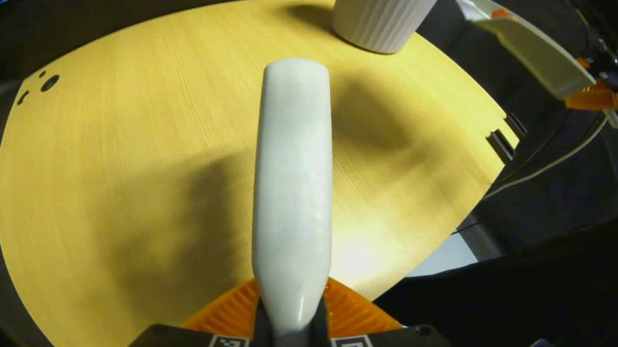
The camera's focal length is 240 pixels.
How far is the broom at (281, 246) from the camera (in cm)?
11.1
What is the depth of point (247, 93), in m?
0.307
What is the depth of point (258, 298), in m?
0.107
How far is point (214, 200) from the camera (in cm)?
23.4
